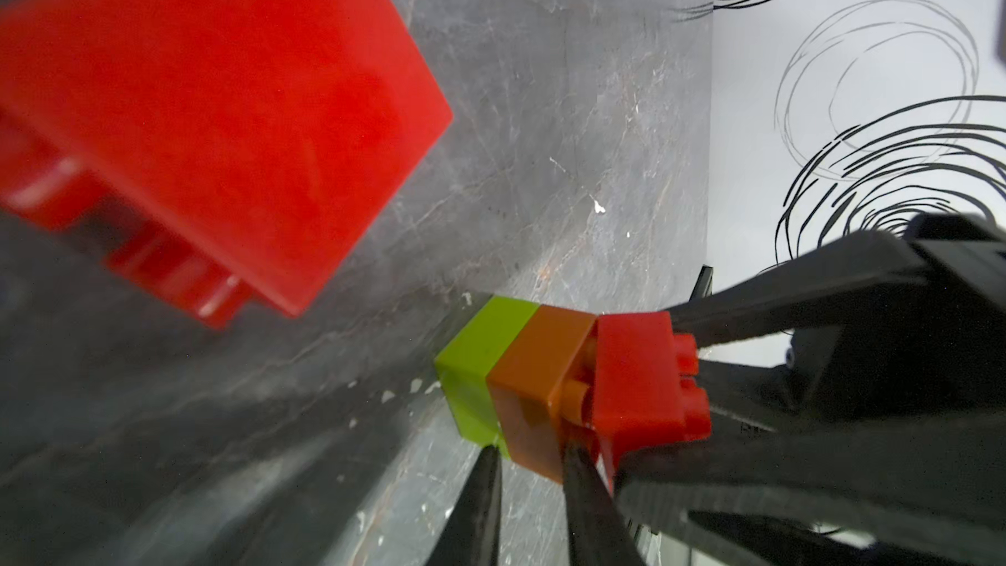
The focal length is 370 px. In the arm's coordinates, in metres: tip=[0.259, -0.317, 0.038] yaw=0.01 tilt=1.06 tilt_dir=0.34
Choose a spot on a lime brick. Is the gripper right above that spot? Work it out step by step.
Lime brick: pixel (483, 358)
Spot straight below the gripper: (529, 449)
Error right in the image ≈ 0.003 m
Error up in the image ≈ 0.018 m
Image right, in the arm's axes = (cos(yaw), sin(yaw)) = (cos(0.01), sin(0.01)) = (1.000, 0.010)
Image up, in the arm's axes = (-sin(yaw), cos(yaw)) = (-0.010, 1.000)
Move = error right · image right + error up · image up = 0.003 · (1.000, 0.010) + 0.018 · (-0.010, 1.000) = (0.003, 0.018) m
Goal = tip + move = (0.259, -0.317) + (0.003, 0.018) = (0.262, -0.299) m
Distance to move = √(0.003² + 0.018²) = 0.018 m
Lined up (within 0.02 m)? 0.018 < 0.02, so yes
